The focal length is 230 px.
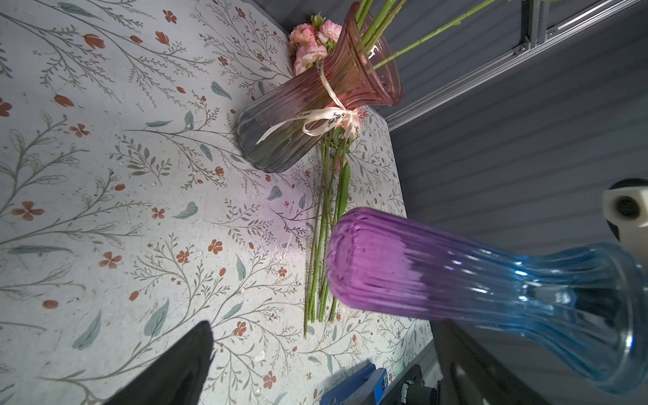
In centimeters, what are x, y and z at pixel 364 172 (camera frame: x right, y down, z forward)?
(11.0, -7.7, 62.4)

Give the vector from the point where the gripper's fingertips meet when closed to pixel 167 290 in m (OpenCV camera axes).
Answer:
(-0.157, 0.031, 0.134)

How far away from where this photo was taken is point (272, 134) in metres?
0.289

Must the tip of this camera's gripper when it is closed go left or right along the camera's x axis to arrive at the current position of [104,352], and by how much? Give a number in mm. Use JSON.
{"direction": "left", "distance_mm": 180}

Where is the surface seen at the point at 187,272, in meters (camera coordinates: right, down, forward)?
(-0.148, 0.070, 0.245)

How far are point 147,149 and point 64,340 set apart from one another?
16.9cm

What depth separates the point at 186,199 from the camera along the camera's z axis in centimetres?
26.2

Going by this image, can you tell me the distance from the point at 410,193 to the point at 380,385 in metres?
0.612

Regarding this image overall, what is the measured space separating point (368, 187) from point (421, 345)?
1.399 ft

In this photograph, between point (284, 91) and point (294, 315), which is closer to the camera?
point (284, 91)

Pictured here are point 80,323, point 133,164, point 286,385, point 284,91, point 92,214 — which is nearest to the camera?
point 80,323

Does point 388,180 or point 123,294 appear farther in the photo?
point 388,180

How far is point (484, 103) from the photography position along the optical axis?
723 millimetres

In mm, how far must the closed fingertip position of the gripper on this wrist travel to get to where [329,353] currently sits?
326

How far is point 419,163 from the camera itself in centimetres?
83.9

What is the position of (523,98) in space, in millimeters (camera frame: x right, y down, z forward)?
(581, -286, 660)

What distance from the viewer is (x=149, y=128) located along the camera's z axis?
0.824 feet

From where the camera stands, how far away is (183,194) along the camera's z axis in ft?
0.855

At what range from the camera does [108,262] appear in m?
0.201

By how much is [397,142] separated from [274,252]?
74.0 centimetres

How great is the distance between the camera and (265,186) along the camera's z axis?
0.354m

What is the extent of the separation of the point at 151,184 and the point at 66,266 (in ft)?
0.299

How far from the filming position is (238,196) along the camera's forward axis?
31.4 centimetres

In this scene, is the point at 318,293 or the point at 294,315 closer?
the point at 294,315

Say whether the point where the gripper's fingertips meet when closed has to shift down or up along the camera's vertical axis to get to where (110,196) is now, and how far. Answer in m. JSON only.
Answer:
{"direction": "up", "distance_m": 0.056}

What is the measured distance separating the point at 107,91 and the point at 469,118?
0.884 meters

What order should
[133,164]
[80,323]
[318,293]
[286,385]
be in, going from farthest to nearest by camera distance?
1. [318,293]
2. [286,385]
3. [133,164]
4. [80,323]
